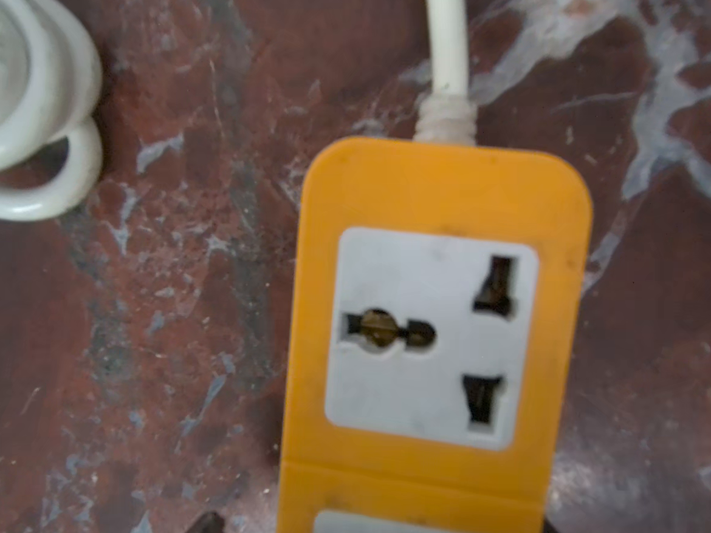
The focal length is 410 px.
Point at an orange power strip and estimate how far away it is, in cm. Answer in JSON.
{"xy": [429, 197], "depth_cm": 7.0}
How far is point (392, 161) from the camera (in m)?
0.070
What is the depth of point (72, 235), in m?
0.111
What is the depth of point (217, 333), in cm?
11.0
